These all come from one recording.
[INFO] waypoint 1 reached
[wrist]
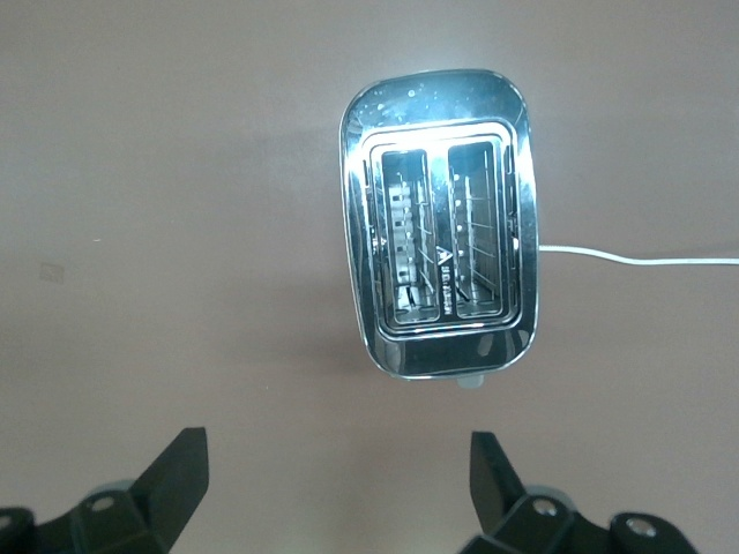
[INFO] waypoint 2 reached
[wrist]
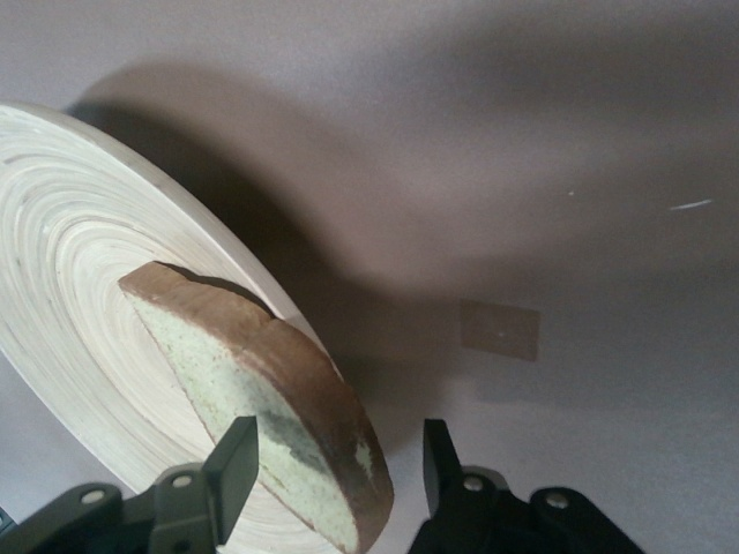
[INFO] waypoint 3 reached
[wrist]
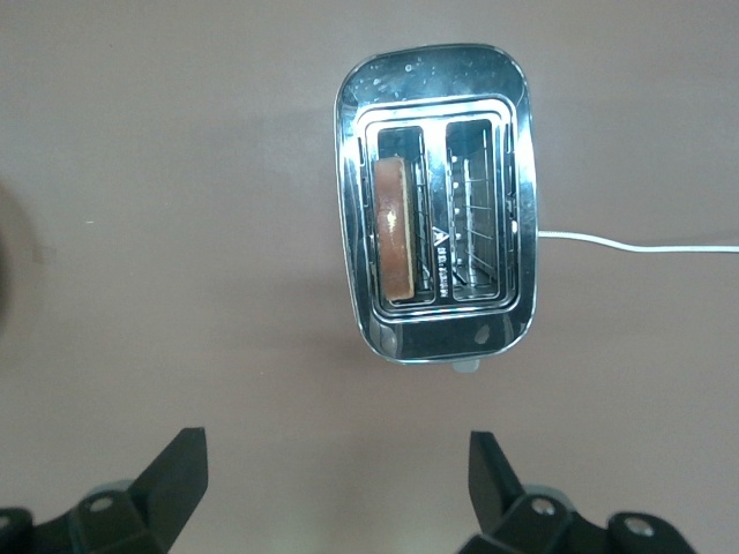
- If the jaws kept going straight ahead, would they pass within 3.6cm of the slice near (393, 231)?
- No
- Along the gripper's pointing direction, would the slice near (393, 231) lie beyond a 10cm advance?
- Yes
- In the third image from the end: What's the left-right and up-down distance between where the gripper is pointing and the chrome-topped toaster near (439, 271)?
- 6.7cm right, then 4.2cm up
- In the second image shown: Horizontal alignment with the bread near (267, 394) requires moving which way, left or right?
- Left
